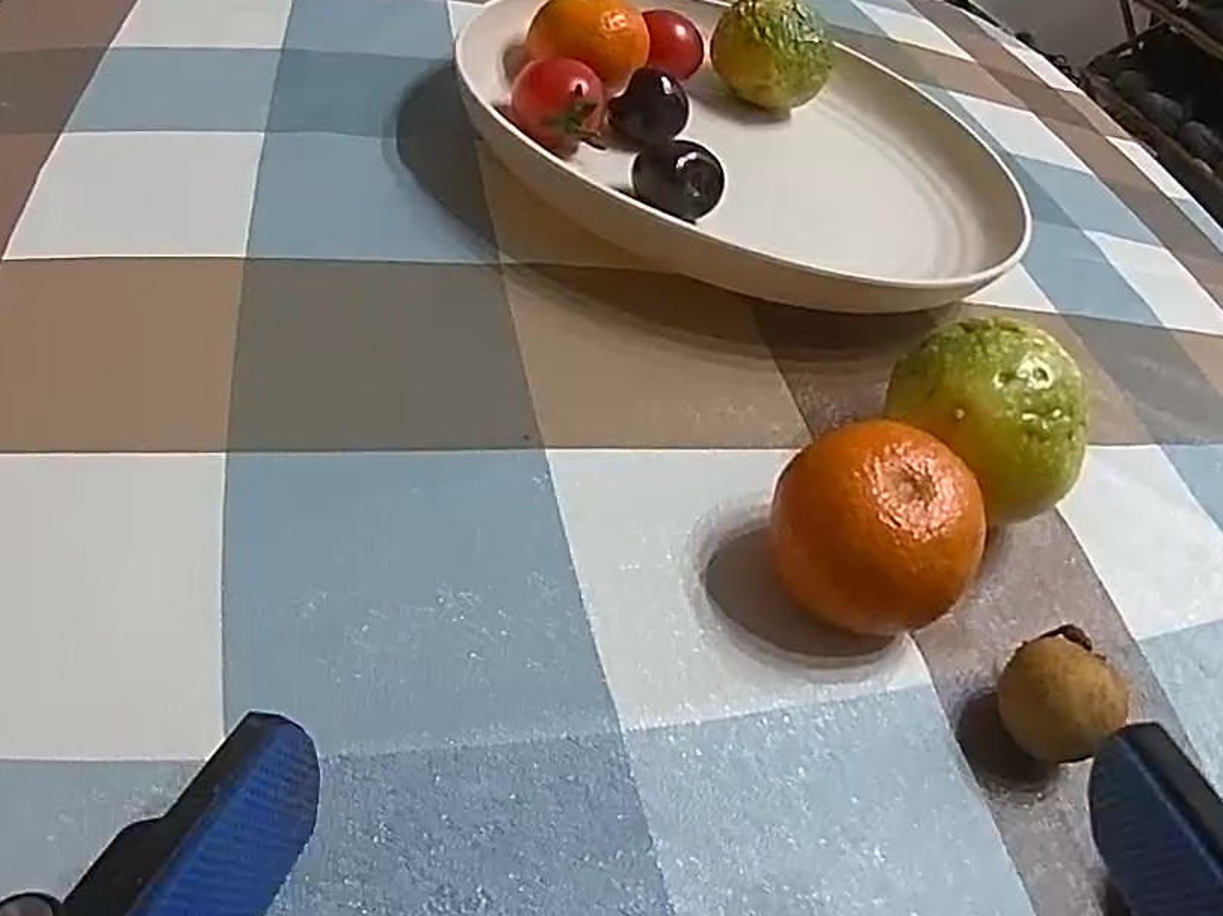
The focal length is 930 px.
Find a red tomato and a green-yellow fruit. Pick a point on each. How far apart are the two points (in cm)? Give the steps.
Red tomato: at (562, 103), depth ~ 25.5 cm
Green-yellow fruit: at (998, 390), depth ~ 18.3 cm
Offset across the image ~ 13.5 cm
Depth offset = 25.5 - 18.3 = 7.2 cm
Total distance = sqrt(offset across the image**2 + depth offset**2) = sqrt(13.5**2 + 7.2**2) = 15.3 cm
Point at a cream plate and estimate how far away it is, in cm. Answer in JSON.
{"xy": [864, 199], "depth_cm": 31.5}
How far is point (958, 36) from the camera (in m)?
0.558
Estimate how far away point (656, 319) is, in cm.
23.4
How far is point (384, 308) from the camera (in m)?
0.206
